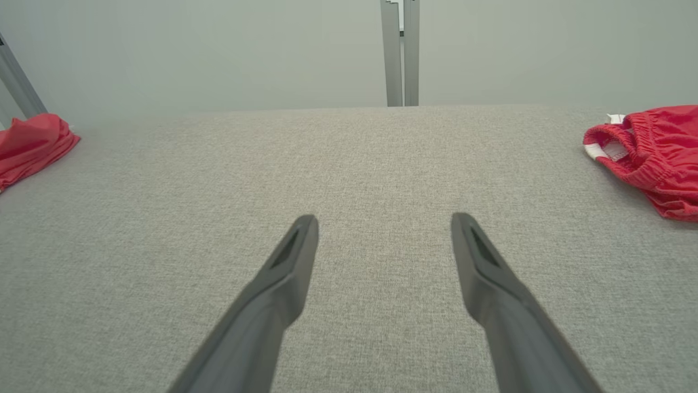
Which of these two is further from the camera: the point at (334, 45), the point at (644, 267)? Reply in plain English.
I'd go with the point at (334, 45).
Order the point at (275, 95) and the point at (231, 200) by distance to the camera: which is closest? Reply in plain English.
The closer one is the point at (231, 200).
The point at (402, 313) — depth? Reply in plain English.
Approximately 20.3 cm.
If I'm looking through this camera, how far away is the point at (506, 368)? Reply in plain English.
I'd estimate 6.6 cm.
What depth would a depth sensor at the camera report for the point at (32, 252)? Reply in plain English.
It's roughly 29.5 cm from the lens.
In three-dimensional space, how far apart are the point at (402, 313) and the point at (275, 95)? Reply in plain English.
Somewhere around 74.7 cm.
